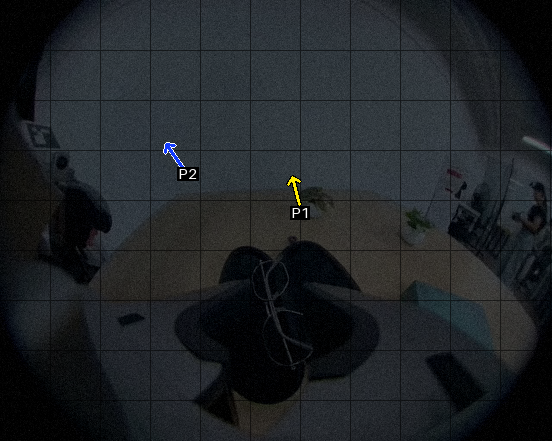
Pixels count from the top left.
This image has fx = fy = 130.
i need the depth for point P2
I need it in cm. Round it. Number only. 43
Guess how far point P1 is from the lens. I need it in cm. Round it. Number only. 60
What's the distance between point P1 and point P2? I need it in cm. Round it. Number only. 61
